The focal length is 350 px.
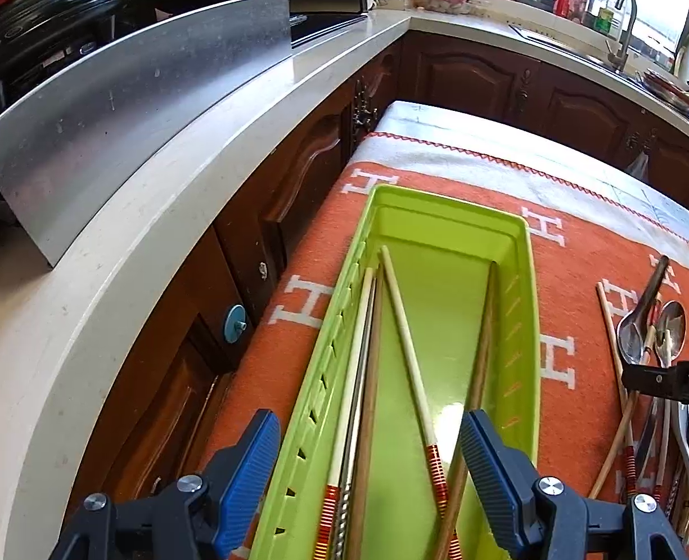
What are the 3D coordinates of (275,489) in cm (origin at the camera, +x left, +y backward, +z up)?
(3.0, -12.3, -8.6)

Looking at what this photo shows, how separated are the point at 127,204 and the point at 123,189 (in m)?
0.020

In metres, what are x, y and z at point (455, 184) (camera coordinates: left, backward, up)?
(-0.111, -0.335, 0.100)

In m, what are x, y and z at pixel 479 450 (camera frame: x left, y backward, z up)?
(-0.040, -0.088, -0.050)

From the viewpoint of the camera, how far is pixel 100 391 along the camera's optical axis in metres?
0.130

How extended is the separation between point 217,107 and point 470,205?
0.706ft

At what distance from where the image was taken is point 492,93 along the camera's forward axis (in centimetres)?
78.2

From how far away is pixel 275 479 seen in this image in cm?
12.5

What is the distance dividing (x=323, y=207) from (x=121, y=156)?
7.15 inches

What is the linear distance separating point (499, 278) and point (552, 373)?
0.084 meters

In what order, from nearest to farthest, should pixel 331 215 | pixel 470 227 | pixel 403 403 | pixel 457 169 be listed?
pixel 403 403, pixel 470 227, pixel 331 215, pixel 457 169

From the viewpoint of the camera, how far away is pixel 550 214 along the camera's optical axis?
1.032ft

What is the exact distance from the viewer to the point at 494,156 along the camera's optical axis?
1.266ft

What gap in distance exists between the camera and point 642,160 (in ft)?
2.284

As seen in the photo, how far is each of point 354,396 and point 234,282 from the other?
0.166m

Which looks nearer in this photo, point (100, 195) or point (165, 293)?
point (100, 195)

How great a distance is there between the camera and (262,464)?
3.66 inches

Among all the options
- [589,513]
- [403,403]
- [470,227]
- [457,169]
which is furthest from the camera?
[457,169]

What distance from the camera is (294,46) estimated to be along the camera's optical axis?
0.382 metres

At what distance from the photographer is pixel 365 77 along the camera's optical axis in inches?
20.96

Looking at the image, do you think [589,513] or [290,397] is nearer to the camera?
[589,513]

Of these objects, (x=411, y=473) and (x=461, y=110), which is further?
(x=461, y=110)

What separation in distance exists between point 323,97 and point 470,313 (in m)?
0.264
